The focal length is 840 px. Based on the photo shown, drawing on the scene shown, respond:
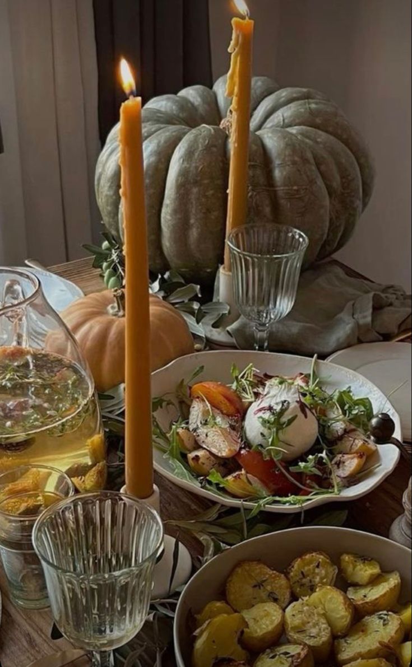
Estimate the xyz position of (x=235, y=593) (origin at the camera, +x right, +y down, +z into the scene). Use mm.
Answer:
(20, 180, 577)

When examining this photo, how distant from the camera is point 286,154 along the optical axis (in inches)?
40.5

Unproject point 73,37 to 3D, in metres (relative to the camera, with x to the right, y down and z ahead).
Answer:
(-0.25, -0.55, 1.56)

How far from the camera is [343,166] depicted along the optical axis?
1.08 m

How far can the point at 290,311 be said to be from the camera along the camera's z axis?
3.22ft

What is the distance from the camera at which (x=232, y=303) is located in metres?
0.96

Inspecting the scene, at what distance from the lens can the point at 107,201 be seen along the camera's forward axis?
3.59 ft

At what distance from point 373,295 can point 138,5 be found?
856 millimetres

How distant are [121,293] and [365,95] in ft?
3.72

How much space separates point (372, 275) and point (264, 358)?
117 centimetres

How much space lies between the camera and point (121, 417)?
2.58 ft

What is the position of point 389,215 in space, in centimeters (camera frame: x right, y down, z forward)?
(41, -27, 189)

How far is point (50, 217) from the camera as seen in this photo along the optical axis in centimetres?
173

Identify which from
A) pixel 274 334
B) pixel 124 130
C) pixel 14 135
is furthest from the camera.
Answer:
pixel 14 135

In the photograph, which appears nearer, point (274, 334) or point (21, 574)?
point (21, 574)

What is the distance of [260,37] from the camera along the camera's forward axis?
75.4 inches

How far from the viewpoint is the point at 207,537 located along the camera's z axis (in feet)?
2.14

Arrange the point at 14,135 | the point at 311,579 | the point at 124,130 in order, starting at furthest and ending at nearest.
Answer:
the point at 14,135 → the point at 311,579 → the point at 124,130

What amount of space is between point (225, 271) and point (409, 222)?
104cm

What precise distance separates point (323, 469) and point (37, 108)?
1.14 metres

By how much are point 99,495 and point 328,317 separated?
50cm

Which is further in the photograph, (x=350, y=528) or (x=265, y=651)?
(x=350, y=528)

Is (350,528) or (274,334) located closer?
(350,528)
